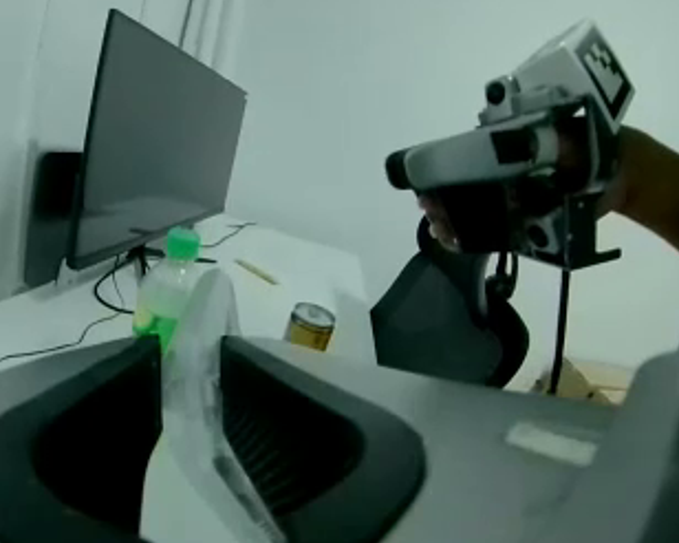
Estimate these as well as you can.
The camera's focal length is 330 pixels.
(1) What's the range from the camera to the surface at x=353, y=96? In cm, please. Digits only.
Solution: 120.5
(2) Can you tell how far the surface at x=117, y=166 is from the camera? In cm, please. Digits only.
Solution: 38.4
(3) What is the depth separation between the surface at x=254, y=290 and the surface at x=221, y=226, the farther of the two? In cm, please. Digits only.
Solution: 37.2
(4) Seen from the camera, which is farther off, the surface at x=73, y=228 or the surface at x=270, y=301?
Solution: surface at x=270, y=301
